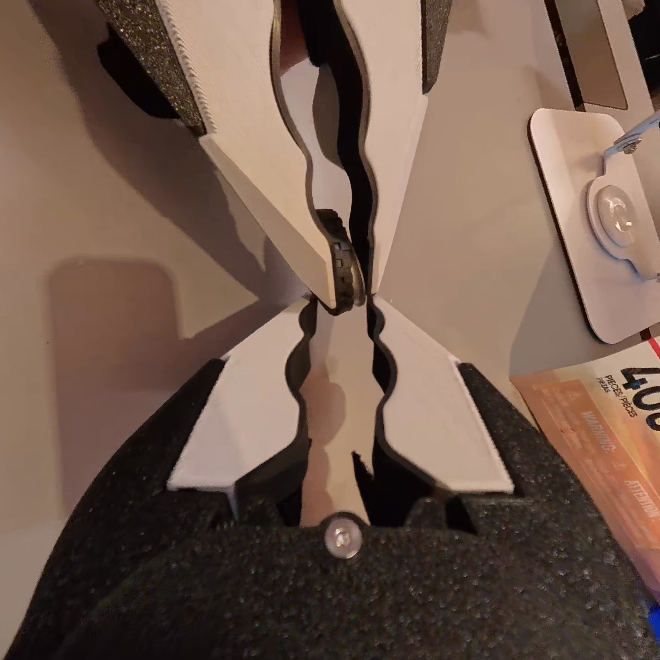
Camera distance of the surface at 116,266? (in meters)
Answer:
Approx. 0.154 m
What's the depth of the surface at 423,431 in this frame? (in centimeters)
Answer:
Approx. 7.2 cm
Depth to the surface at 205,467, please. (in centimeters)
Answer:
Approx. 6.7 cm
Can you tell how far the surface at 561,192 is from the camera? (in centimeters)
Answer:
Approx. 28.4 cm
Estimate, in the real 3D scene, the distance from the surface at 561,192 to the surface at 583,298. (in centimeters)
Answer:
Approx. 9.9 cm
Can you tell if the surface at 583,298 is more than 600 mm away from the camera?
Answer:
No
